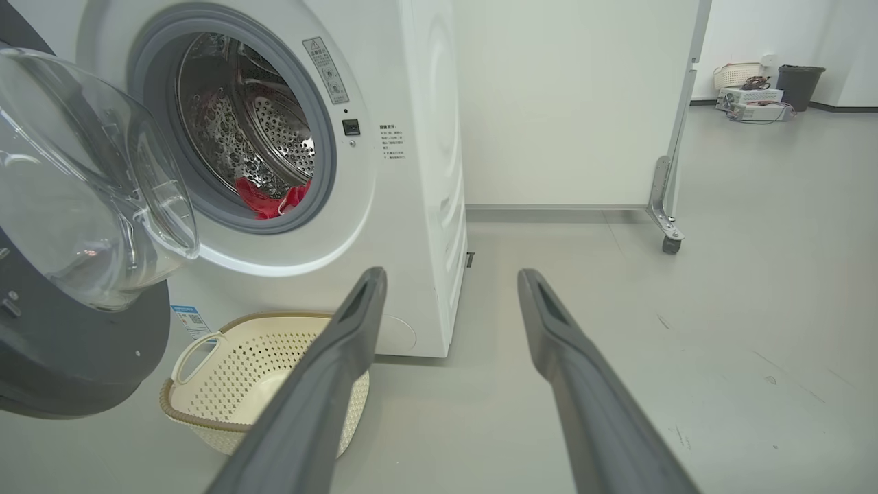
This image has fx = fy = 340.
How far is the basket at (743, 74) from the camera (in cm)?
230.6
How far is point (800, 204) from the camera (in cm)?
113.4
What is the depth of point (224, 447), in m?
0.509
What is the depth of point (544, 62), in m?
0.863
